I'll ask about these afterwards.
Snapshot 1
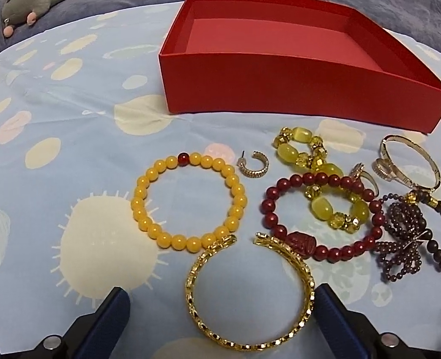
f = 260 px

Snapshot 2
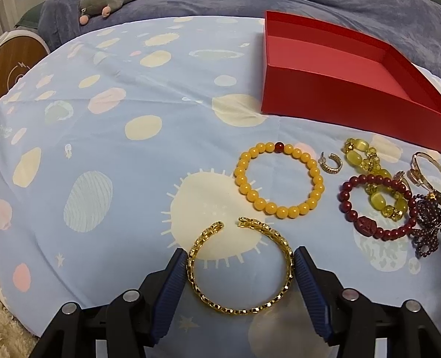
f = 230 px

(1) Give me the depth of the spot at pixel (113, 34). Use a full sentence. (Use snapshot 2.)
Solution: The photo places the spot at pixel (113, 34) at a depth of 0.390 m.
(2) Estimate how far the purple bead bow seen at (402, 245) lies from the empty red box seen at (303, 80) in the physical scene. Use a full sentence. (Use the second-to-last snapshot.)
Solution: The distance of the empty red box seen at (303, 80) from the purple bead bow seen at (402, 245) is about 0.120 m.
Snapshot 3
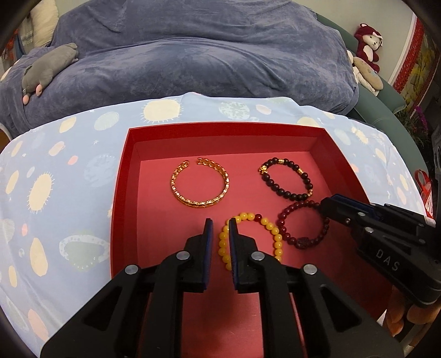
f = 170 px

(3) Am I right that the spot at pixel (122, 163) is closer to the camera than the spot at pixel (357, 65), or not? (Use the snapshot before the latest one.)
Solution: yes
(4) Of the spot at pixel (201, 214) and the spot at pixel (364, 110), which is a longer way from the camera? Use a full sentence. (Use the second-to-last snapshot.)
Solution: Between the spot at pixel (364, 110) and the spot at pixel (201, 214), the one that lies farther from the camera is the spot at pixel (364, 110).
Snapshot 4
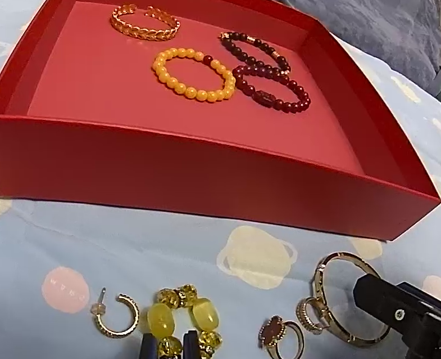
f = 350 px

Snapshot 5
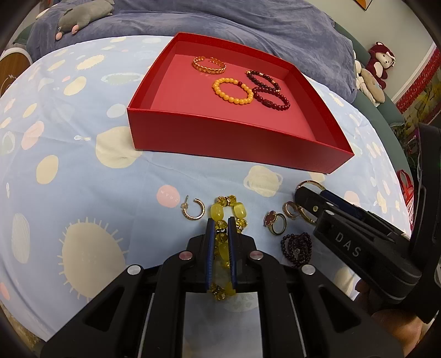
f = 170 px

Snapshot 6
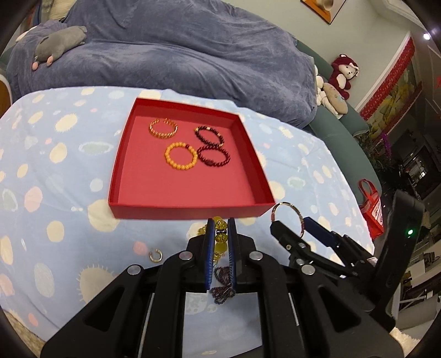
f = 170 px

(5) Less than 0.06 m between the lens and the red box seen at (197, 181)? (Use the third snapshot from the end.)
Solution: no
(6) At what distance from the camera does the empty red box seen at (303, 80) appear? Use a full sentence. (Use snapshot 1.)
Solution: Seen from the camera, the empty red box seen at (303, 80) lies at a depth of 0.162 m.
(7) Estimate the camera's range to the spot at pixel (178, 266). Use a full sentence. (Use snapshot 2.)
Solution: By my estimate, the spot at pixel (178, 266) is 0.102 m from the camera.
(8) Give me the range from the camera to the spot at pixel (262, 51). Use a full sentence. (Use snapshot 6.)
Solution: The estimated depth of the spot at pixel (262, 51) from the camera is 1.017 m.
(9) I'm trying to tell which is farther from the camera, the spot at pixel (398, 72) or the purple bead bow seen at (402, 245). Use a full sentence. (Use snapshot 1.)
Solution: Out of the spot at pixel (398, 72) and the purple bead bow seen at (402, 245), the one further from the camera is the spot at pixel (398, 72).
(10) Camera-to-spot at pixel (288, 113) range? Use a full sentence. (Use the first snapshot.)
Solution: Measured from the camera, the spot at pixel (288, 113) is 0.186 m away.
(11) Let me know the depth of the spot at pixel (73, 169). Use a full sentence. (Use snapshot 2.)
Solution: The range from the camera to the spot at pixel (73, 169) is 0.161 m.
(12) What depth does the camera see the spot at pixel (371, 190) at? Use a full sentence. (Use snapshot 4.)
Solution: The spot at pixel (371, 190) lies at roughly 0.164 m from the camera.
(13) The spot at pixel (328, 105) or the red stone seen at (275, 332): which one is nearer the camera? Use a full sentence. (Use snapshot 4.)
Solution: Between the spot at pixel (328, 105) and the red stone seen at (275, 332), the one closer to the camera is the red stone seen at (275, 332).
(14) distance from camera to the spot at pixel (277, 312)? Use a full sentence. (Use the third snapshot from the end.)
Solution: The spot at pixel (277, 312) appears at a camera distance of 0.149 m.
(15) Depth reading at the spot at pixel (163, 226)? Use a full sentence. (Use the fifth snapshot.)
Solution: The camera depth at the spot at pixel (163, 226) is 0.119 m.
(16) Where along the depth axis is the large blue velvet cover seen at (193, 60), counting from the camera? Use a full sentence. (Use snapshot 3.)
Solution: The large blue velvet cover seen at (193, 60) is at a depth of 0.542 m.
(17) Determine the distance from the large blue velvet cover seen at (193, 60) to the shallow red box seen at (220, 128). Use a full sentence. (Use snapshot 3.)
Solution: The distance of the large blue velvet cover seen at (193, 60) from the shallow red box seen at (220, 128) is about 0.568 m.
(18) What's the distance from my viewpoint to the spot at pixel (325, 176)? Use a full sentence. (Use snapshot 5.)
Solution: The spot at pixel (325, 176) has a depth from the camera of 0.197 m.
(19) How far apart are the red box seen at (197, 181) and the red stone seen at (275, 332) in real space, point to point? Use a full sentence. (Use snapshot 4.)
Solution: The actual distance between the red box seen at (197, 181) and the red stone seen at (275, 332) is close to 0.072 m.
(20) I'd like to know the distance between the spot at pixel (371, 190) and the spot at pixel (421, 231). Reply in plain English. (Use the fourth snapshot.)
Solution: Straight-line distance, the spot at pixel (371, 190) to the spot at pixel (421, 231): 0.124 m.
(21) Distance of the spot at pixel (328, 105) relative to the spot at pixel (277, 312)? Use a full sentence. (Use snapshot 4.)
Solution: Between the spot at pixel (277, 312) and the spot at pixel (328, 105), the distance is 0.214 m.
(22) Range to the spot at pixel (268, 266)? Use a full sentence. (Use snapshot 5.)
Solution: The spot at pixel (268, 266) lies at roughly 0.067 m from the camera.
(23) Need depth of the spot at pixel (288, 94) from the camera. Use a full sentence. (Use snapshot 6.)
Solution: From the lens, the spot at pixel (288, 94) is about 1.025 m away.
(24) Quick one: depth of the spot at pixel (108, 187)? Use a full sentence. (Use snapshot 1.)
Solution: The camera sees the spot at pixel (108, 187) at a depth of 0.147 m.
